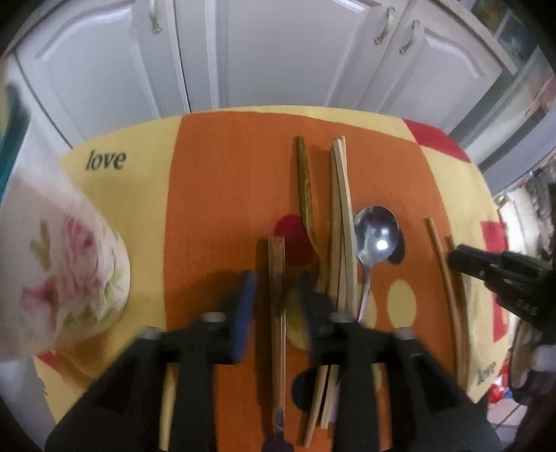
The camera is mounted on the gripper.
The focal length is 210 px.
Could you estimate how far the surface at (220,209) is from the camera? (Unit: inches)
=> 5.7 inches, roughly.
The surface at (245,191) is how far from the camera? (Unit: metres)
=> Close to 0.153 metres.
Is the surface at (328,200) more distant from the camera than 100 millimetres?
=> yes
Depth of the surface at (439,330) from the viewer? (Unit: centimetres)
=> 13.1 centimetres, roughly.
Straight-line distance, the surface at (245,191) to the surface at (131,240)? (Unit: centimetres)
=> My estimate is 9.3 centimetres.
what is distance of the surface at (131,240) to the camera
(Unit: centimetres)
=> 13.0 centimetres, roughly.
